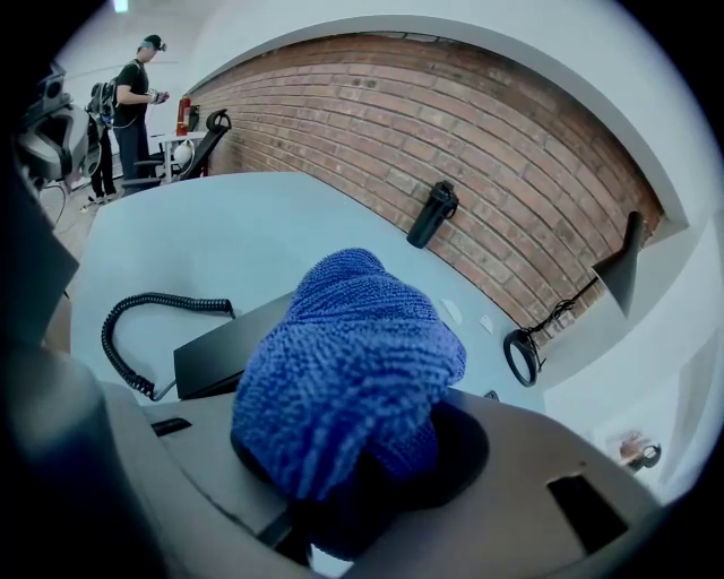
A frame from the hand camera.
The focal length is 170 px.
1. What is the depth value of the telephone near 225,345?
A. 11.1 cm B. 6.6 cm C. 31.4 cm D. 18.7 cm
A.
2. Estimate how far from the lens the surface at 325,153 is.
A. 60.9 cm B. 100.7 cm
A.
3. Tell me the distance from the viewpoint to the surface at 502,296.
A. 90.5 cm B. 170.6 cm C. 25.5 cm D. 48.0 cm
D.
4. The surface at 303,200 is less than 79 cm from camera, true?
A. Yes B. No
A.
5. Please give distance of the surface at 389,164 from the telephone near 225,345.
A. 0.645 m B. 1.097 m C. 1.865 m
A.
